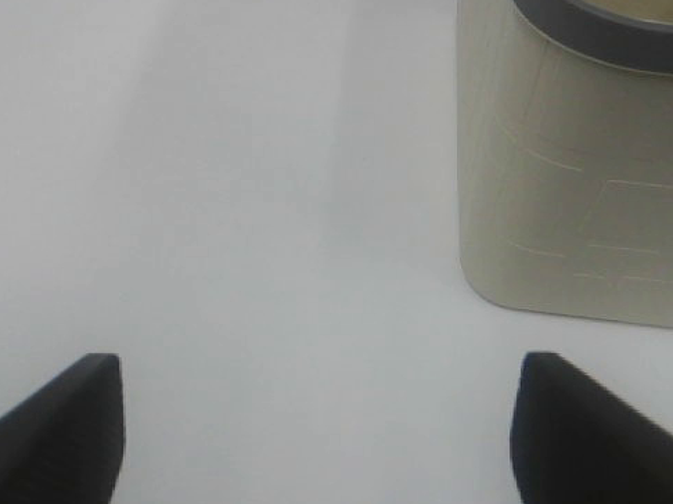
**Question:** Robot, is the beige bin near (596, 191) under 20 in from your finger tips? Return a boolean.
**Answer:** true

